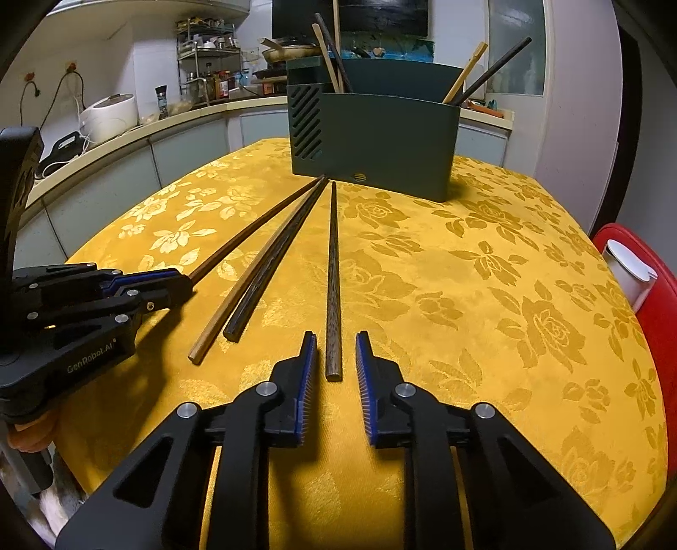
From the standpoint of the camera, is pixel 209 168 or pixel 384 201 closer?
pixel 384 201

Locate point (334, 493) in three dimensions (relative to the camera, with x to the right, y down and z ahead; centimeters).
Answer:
(-0.1, 8.5, 7.6)

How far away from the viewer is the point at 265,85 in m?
1.181

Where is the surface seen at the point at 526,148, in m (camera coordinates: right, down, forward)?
(0.612, -0.417, 0.595)

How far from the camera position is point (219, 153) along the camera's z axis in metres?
1.008

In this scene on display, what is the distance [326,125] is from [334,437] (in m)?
0.308

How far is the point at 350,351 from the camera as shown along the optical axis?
13.0 cm

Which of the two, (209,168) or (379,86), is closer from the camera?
(379,86)

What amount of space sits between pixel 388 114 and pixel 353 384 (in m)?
0.258

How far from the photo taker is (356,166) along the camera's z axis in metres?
0.295

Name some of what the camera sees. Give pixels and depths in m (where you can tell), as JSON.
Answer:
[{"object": "red stool", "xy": [652, 305]}, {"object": "dark chopstick", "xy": [333, 271], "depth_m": 0.175}]

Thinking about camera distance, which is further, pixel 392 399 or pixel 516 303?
pixel 516 303

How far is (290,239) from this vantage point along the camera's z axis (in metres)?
0.207

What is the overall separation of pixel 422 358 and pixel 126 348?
5.79 inches

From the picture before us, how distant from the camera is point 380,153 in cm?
27.0

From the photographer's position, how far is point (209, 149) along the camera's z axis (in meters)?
0.934

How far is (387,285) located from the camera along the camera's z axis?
0.169 metres

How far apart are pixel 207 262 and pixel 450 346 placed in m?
0.179
